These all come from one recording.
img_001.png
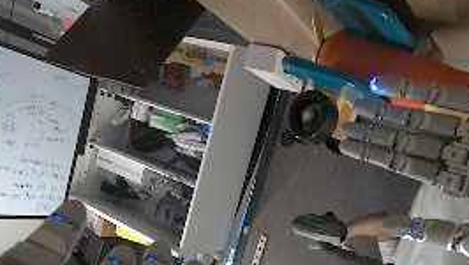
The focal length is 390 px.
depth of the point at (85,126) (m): 2.18
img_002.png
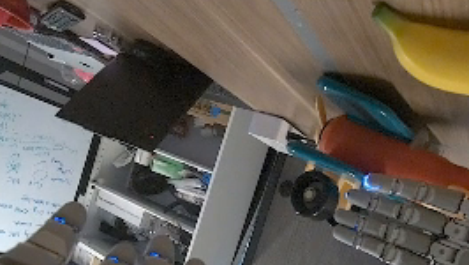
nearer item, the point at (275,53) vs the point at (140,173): point at (275,53)
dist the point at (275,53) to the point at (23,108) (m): 1.76
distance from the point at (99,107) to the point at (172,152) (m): 1.33
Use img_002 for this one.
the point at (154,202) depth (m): 2.17
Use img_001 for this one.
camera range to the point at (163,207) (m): 2.12
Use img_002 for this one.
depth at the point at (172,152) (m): 2.12
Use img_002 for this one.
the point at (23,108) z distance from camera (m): 1.90
